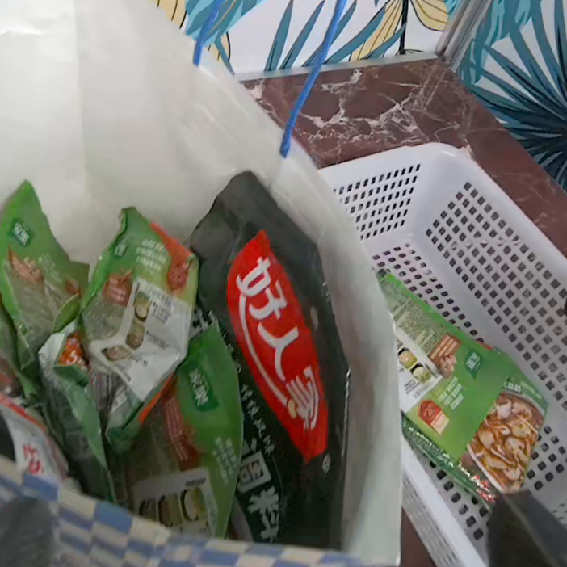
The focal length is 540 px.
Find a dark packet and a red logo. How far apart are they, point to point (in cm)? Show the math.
Dark packet: pixel (262, 269), depth: about 27.1 cm
Red logo: pixel (272, 329), depth: about 27.0 cm
Offset across the image: about 2.9 cm
Depth offset = 27.1 - 27.0 = 0.1 cm
Distance = sqrt(offset across the image^2 + depth offset^2) = sqrt(2.9^2 + 0.1^2) = 2.9 cm
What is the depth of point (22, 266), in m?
0.417
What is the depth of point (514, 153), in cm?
80.5
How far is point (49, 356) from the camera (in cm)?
32.3
